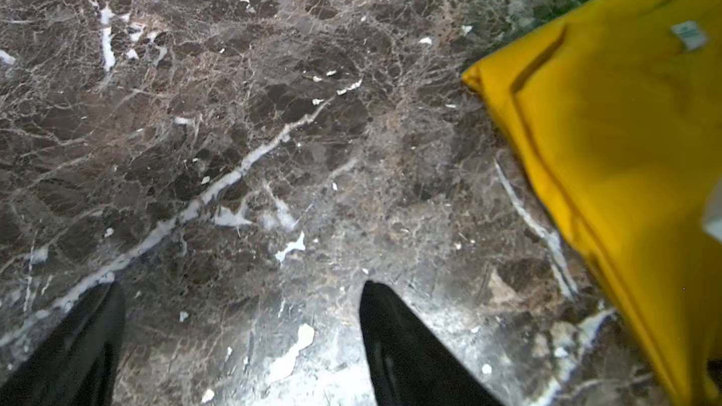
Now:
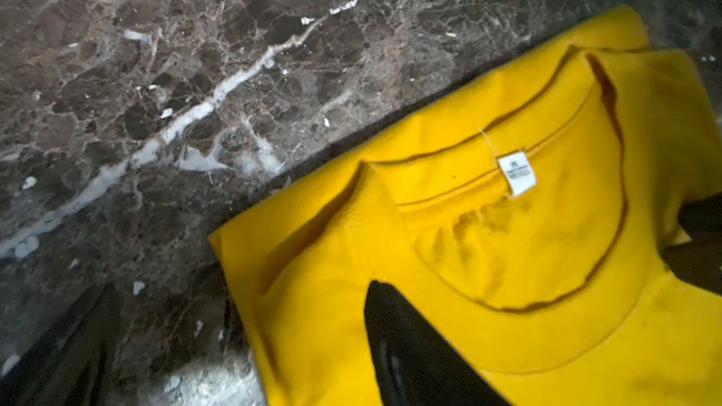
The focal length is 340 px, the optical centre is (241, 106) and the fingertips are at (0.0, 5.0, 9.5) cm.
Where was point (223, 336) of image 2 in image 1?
[247, 362]
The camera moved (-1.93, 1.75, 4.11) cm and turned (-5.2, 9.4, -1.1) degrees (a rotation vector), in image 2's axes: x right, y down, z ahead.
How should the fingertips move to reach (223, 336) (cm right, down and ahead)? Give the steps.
Match in image 1: (247, 362)
Lens distortion: small
With the camera's turn undone = (247, 362) rotated by (5.2, -9.4, 1.1) degrees = (188, 319)
Shift in x = 188 - 223 = -35 px
Pixels from centre = 188 - 241 = -53 px
Depth = (focal length * move right - pixels from centre * move ahead) / shift = (340 * (-1.93) - (-53) * 4.11) / (-35) = (-656.2 - (-217.83)) / (-35) = -438.37 / (-35) = 12.5 cm
Right of the camera: about -0.7 cm
Down from the camera: about 8.0 cm
From the fingertips = (right, down, depth) - fingertips = (-0.7, 8.0, 12.5) - (0.0, 5.0, 9.5) = (-0.7, 3.0, 3.0) cm
Between the fingers? no
